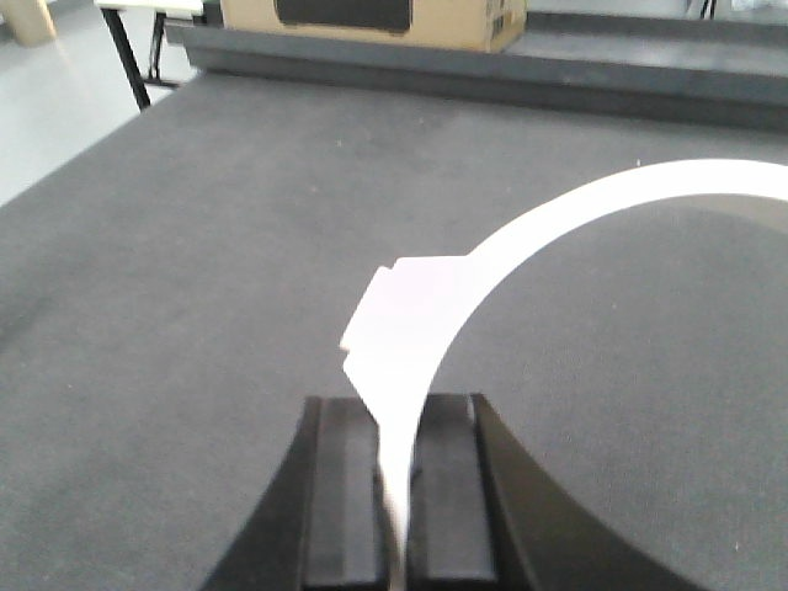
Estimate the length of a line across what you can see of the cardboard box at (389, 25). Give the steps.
Physical size: about 51.4 cm
Opposite edges: (225, 25), (523, 25)
Apparent size = 523 - 225 = 298 px
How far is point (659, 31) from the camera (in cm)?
103.5
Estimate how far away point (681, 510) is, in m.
0.440
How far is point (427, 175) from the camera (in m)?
0.822
